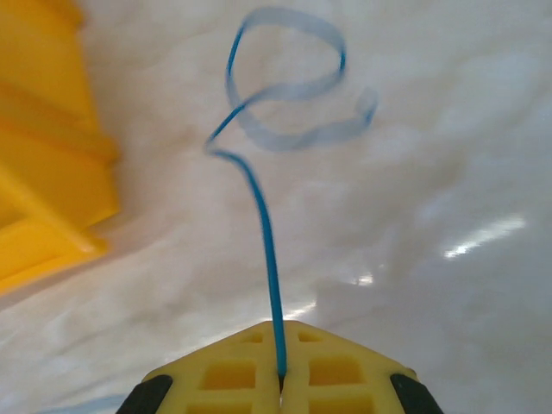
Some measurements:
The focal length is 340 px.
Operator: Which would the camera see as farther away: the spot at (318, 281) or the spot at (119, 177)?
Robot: the spot at (119, 177)
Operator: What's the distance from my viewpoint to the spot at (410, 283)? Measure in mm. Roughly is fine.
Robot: 128 millimetres
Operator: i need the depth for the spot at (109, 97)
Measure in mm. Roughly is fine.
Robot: 186 millimetres
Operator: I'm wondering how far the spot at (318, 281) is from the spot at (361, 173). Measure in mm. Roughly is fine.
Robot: 47 millimetres
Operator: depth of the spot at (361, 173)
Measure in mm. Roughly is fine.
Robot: 138 millimetres
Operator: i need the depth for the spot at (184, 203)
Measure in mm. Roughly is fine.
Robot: 163 millimetres
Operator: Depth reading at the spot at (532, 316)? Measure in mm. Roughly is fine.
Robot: 114 millimetres
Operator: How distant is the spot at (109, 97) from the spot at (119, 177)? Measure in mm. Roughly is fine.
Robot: 47 millimetres
